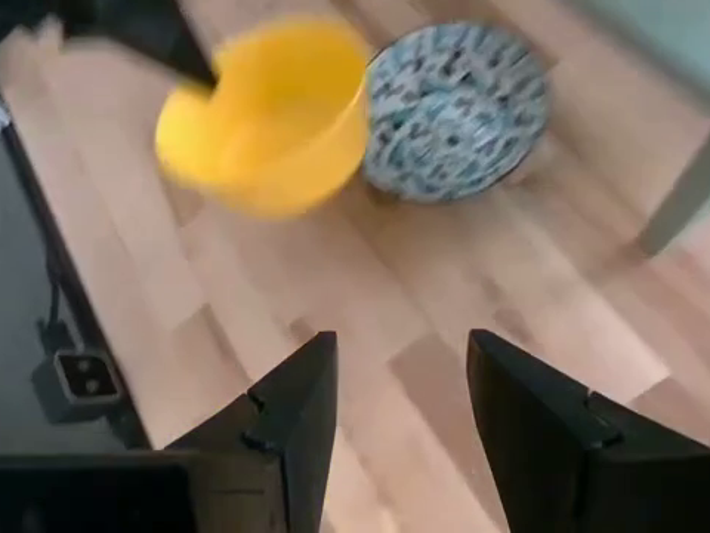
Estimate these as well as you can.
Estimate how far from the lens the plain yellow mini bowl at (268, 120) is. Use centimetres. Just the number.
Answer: 29.8
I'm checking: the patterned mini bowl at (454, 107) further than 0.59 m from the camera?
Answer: No
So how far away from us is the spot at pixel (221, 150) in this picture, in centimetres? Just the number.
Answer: 28.7
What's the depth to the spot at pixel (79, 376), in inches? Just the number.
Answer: 13.7
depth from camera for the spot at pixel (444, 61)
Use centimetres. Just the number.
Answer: 31.5
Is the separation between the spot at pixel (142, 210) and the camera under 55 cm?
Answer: Yes
